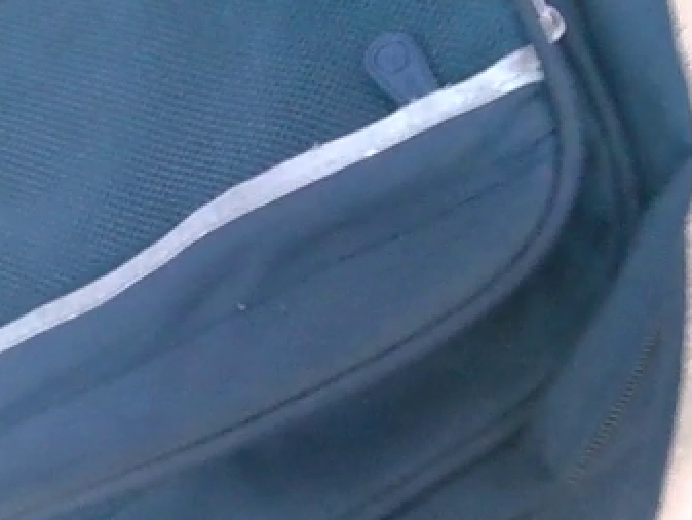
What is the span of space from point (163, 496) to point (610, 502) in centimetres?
10.6

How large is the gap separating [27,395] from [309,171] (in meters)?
0.093

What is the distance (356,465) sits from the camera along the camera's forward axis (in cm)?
19.0

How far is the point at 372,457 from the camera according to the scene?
0.625 ft

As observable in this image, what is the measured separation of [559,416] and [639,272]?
39 millimetres

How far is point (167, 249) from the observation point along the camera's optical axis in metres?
0.199

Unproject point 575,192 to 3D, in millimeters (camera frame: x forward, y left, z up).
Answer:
(193, -52, 15)

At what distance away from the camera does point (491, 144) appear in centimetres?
20.3

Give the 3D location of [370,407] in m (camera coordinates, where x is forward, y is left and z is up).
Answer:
(0.191, -0.005, -0.035)

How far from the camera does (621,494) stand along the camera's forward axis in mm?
194

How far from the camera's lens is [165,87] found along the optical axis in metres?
0.226

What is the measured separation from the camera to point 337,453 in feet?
0.628

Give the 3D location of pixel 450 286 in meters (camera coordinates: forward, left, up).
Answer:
(0.194, -0.024, -0.006)

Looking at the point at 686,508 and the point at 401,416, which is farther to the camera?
the point at 686,508

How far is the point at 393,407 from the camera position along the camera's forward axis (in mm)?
191

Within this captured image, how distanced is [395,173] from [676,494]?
128mm

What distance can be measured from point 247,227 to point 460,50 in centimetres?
7.1

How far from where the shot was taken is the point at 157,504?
19.4cm

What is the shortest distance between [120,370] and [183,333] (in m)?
0.020
